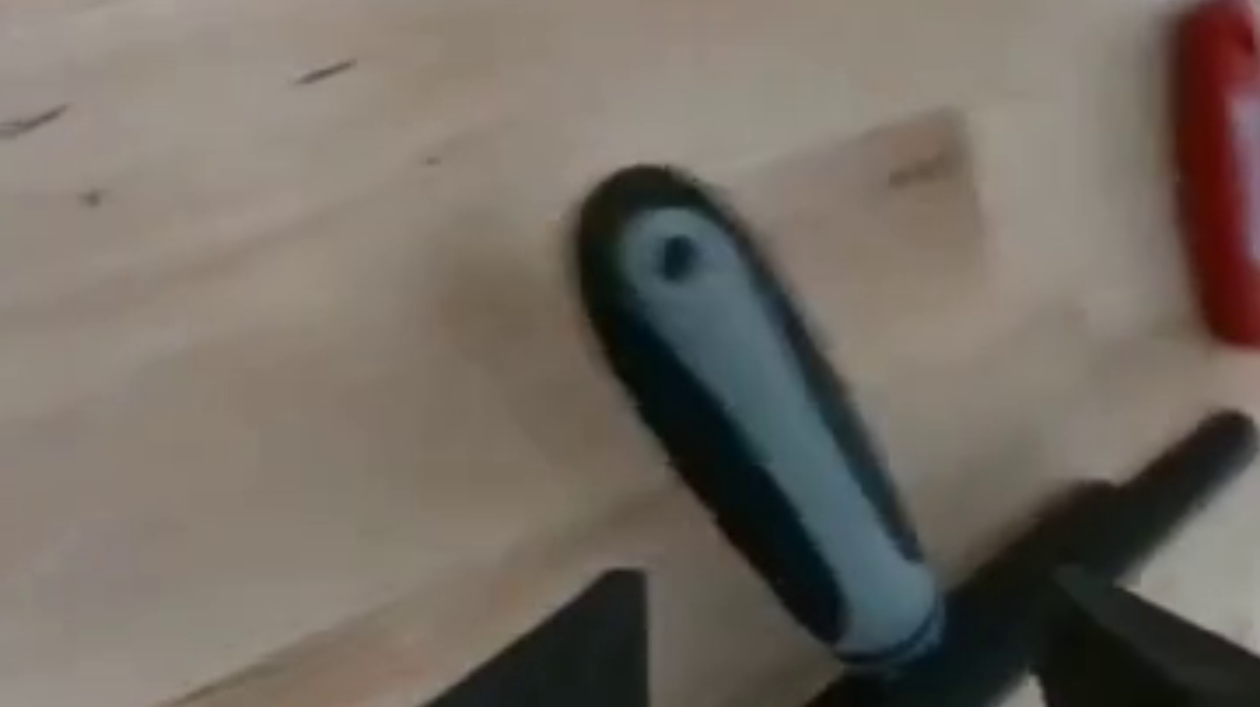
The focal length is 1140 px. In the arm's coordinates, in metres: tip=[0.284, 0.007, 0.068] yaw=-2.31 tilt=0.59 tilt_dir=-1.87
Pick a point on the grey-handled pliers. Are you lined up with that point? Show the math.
Grey-handled pliers: pixel (757, 456)
Where the gripper would land: (560, 503)
Error right in the picture ≈ 0.011 m
Error up in the picture ≈ 0.012 m
Picture right, in the arm's axes = (cos(yaw), sin(yaw)) = (cos(-2.31), sin(-2.31)) = (-0.674, -0.739)
Picture up, in the arm's axes = (-sin(yaw), cos(yaw)) = (0.739, -0.674)
Move = error right * picture right + error up * picture up = 0.011 * (-0.674, -0.739) + 0.012 * (0.739, -0.674) = (0.001, -0.016) m
Goal = tip + move = (0.284, 0.007) + (0.001, -0.016) = (0.285, -0.009) m
Length of the move = sqrt(0.001^2 + (-0.016)^2) = 0.016 m
Lined up (within 0.02 m)? 0.016 < 0.02, so yes
